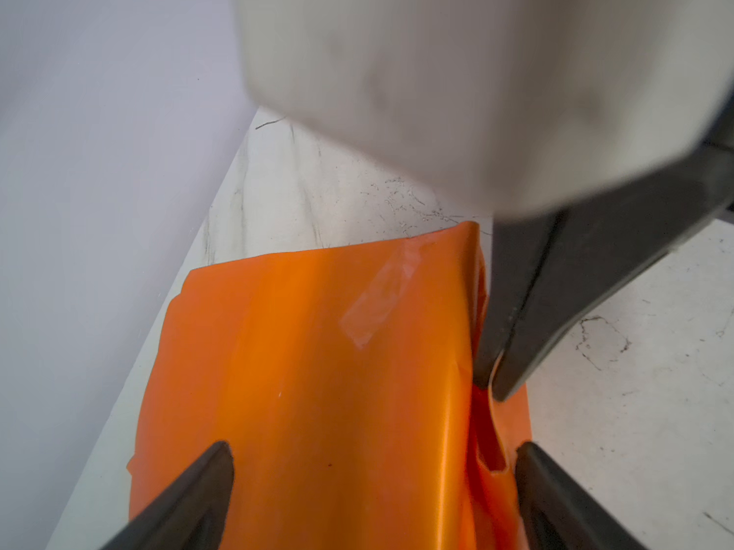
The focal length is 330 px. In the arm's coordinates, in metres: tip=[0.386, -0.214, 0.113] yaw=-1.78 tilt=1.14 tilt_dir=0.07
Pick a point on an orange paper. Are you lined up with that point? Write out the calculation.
Orange paper: pixel (314, 361)
Where the gripper would land if lowered straight down: (403, 467)
Error right in the picture ≈ -0.041 m
Error up in the picture ≈ 0.040 m
Picture right, in the arm's axes = (cos(yaw), sin(yaw)) = (cos(-1.78), sin(-1.78)) = (-0.208, -0.978)
Picture up, in the arm's axes = (-sin(yaw), cos(yaw)) = (0.978, -0.208)
Move = error right × picture right + error up × picture up = -0.041 × (-0.208, -0.978) + 0.040 × (0.978, -0.208) = (0.048, 0.032) m
Goal = tip + move = (0.386, -0.214) + (0.048, 0.032) = (0.434, -0.182) m
Length of the move = √(0.048² + 0.032²) = 0.058 m
Lined up (within 0.02 m)? 0.058 ≥ 0.02, so no
